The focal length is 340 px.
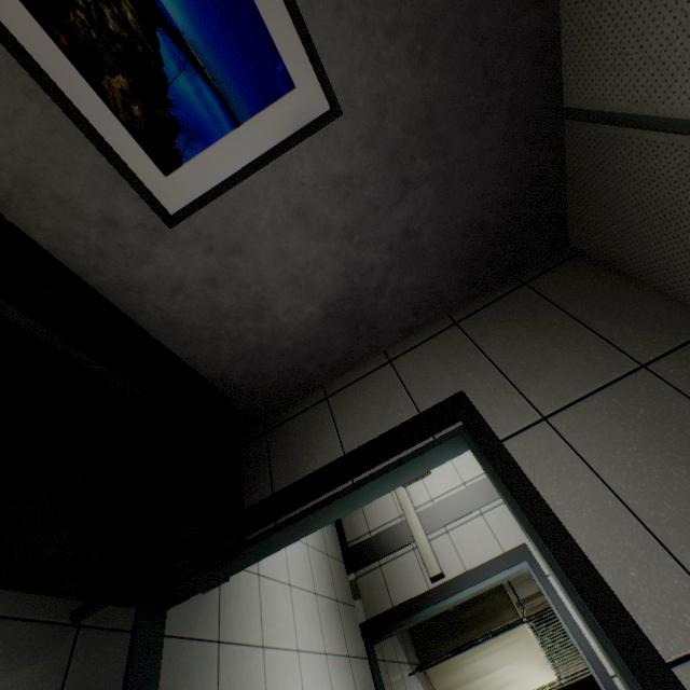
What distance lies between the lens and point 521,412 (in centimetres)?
167

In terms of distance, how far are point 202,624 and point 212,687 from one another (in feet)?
1.07

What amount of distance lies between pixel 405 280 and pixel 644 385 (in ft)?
4.03

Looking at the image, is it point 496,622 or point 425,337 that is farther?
point 496,622

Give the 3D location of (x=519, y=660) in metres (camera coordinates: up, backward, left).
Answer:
(-4.23, -4.63, -2.34)

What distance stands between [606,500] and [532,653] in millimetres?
5057

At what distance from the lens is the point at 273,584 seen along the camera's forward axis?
10.2 ft

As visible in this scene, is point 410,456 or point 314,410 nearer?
point 410,456

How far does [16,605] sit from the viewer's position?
1509 mm

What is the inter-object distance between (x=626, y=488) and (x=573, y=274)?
49.4 inches

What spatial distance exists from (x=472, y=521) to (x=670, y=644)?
359 centimetres

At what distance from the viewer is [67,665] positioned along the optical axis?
1.55m

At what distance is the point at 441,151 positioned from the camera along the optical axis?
5.46ft

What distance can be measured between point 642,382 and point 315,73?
6.19 ft

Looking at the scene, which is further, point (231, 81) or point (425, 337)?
point (425, 337)

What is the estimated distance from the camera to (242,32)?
1.23m

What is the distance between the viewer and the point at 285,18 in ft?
4.05

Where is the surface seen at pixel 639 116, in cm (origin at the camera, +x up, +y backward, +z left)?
(92, -139, -119)

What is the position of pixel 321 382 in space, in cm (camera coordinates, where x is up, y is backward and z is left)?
(-26, -238, 16)

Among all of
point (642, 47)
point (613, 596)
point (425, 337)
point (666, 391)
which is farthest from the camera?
point (425, 337)

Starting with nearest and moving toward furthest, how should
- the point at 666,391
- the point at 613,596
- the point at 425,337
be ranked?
the point at 613,596
the point at 666,391
the point at 425,337

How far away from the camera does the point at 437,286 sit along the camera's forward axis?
2.14 meters

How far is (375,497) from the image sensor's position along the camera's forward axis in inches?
75.6
